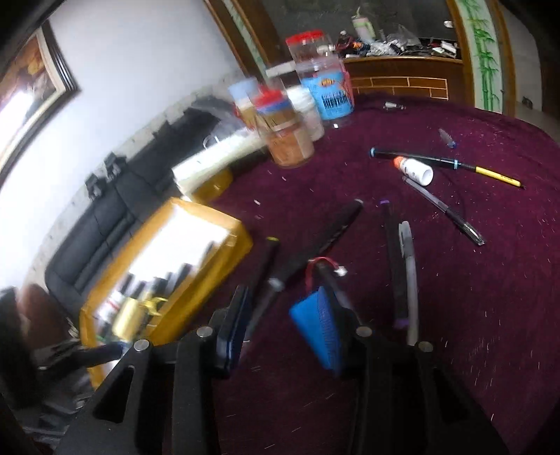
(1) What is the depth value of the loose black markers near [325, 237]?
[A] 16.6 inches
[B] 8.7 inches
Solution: B
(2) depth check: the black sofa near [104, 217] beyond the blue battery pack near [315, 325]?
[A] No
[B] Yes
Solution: B
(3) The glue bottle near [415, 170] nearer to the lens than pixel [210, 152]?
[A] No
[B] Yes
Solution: B
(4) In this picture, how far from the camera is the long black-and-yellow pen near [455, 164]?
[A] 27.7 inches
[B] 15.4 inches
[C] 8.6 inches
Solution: C
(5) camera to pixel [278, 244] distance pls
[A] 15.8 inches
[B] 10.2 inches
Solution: B
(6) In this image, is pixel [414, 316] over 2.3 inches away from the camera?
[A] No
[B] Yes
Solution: B
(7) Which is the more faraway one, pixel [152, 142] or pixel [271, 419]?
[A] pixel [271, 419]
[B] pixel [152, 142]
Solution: B
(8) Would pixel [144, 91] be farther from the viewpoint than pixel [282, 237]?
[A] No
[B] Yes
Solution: B
